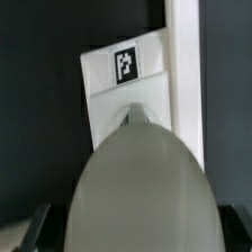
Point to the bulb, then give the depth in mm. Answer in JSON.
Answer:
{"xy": [141, 180], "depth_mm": 67}

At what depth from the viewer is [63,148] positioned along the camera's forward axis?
0.635ft

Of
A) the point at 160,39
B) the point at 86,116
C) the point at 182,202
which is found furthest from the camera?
the point at 86,116

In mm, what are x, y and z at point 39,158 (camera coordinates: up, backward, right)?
(-21, -195, -96)

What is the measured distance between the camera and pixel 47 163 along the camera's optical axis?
0.196m

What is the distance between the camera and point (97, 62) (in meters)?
0.167

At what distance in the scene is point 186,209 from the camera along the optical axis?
6.5cm

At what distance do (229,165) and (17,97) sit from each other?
0.769 feet

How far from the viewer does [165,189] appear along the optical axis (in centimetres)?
6.6

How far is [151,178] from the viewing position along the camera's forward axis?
0.067 m

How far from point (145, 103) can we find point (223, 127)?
118mm

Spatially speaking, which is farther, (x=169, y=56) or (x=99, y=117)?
(x=169, y=56)

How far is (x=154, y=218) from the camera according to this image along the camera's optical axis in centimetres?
6.4

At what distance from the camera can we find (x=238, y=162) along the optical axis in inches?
7.97

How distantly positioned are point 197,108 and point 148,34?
6.0 cm

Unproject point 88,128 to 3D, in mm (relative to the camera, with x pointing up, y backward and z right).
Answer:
(-3, -191, -43)

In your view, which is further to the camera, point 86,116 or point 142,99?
point 86,116

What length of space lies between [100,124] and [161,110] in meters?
0.043
